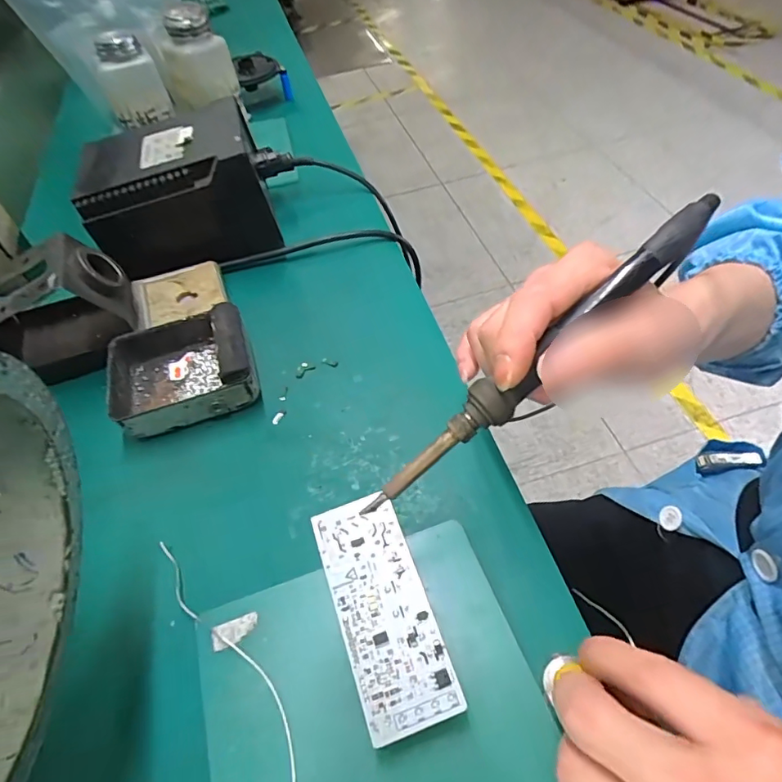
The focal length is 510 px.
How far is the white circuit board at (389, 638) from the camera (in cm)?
23.9
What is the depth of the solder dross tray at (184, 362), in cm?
34.9
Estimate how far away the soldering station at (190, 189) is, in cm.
44.0
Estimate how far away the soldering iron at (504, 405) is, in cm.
22.6
